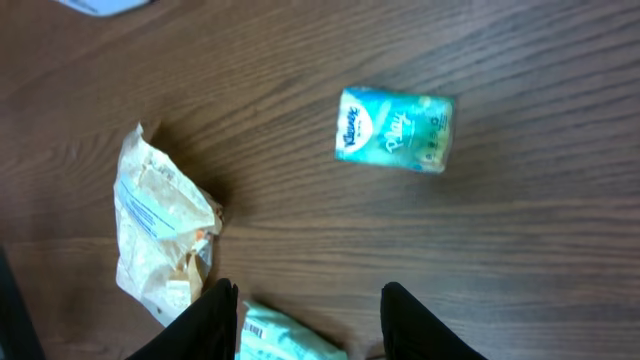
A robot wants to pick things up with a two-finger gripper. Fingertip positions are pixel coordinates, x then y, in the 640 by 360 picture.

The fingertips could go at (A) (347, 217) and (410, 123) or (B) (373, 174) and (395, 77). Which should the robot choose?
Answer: B

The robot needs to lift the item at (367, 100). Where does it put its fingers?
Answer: [[391, 175], [401, 76]]

